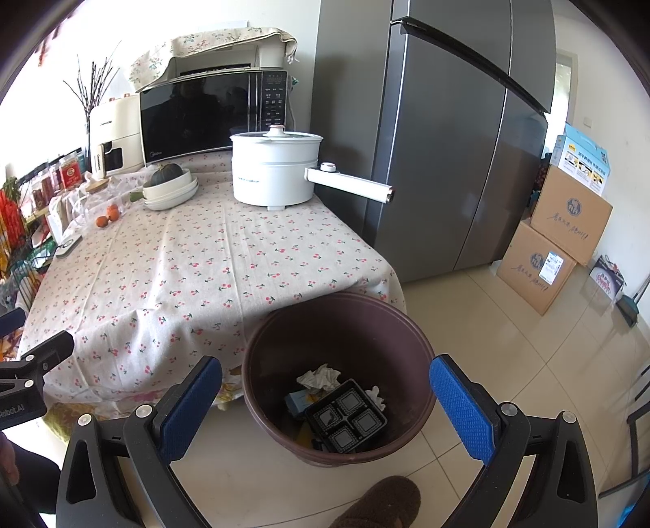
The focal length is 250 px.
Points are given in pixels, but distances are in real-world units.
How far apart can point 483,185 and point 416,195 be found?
306mm

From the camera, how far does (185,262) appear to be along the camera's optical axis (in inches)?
14.97

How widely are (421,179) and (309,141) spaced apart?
29.4cm

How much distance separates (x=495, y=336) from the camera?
71.2 cm

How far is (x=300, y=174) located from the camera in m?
0.543

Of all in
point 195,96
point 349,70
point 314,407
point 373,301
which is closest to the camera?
point 373,301

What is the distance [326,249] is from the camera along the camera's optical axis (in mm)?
449

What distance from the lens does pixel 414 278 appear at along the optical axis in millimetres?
825

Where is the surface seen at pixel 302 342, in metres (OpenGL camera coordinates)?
(-0.043, -0.099, -0.431)

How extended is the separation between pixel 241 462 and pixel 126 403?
0.263 m

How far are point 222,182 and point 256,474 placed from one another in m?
0.788

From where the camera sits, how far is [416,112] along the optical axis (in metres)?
0.440

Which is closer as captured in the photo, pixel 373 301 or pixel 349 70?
pixel 373 301

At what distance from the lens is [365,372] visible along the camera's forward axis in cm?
48.3

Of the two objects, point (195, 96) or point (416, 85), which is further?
point (195, 96)

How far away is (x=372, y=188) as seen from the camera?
49.1 cm

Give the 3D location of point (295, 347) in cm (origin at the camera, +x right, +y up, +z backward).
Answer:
(-5.5, -10.8, -42.8)
